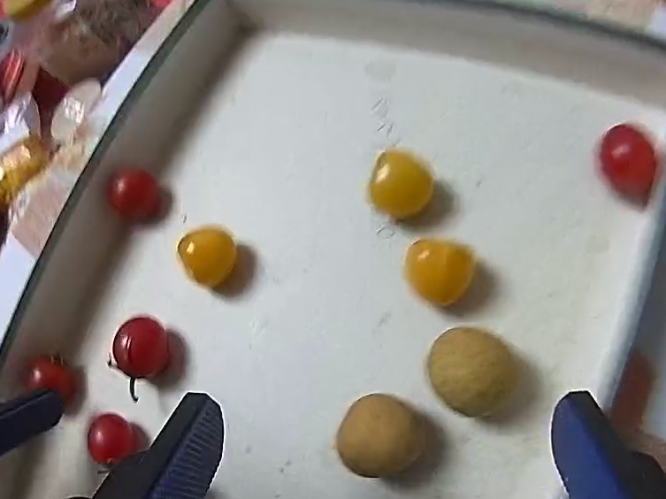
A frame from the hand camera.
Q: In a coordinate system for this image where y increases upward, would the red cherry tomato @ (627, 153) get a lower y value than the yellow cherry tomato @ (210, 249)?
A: no
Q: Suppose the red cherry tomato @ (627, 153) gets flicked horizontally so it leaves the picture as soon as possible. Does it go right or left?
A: right
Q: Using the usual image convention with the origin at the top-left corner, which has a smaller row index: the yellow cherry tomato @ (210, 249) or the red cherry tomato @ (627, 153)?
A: the red cherry tomato
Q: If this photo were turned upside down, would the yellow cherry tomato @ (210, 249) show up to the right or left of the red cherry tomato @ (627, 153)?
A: right
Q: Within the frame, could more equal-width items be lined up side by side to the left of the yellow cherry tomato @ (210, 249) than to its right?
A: no
